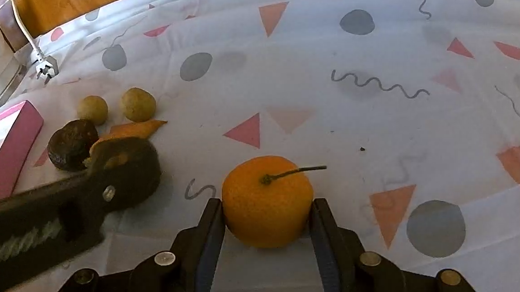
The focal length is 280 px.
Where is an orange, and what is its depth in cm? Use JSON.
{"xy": [268, 201], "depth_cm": 10.4}
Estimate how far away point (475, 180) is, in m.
0.114
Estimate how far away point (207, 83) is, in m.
0.204
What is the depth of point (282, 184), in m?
0.108
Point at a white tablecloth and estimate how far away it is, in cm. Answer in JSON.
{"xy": [408, 133], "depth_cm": 14.4}
